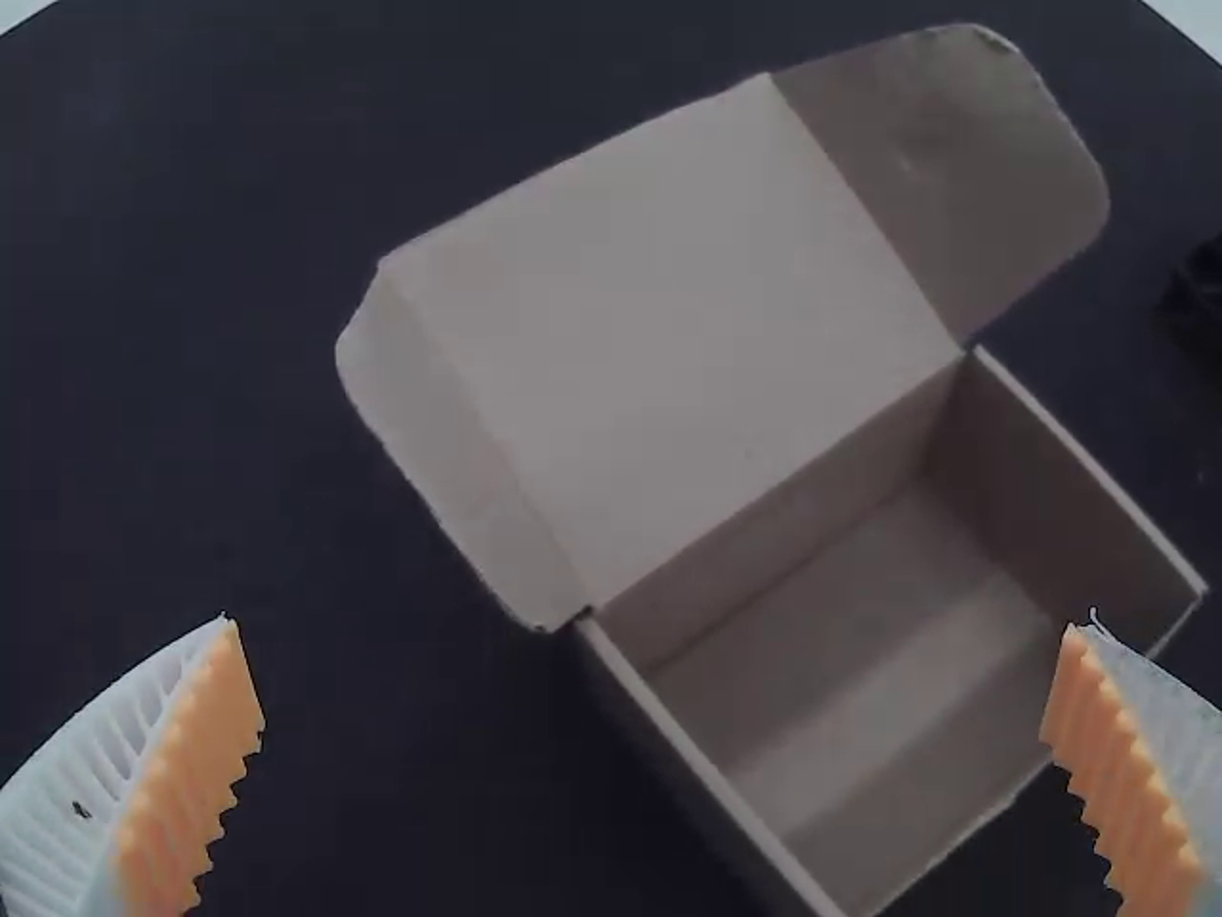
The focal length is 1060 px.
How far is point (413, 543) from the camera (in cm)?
43.2
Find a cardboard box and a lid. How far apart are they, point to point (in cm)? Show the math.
Cardboard box: pixel (673, 383), depth: about 33.3 cm
Lid: pixel (600, 362), depth: about 32.8 cm
Gap across the image: about 2.3 cm
Depth gap = 33.3 - 32.8 = 0.5 cm
Straight-line distance = sqrt(gap across the image^2 + depth gap^2) = sqrt(2.3^2 + 0.5^2) = 2.4 cm
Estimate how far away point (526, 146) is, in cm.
55.3
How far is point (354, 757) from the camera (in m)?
0.385
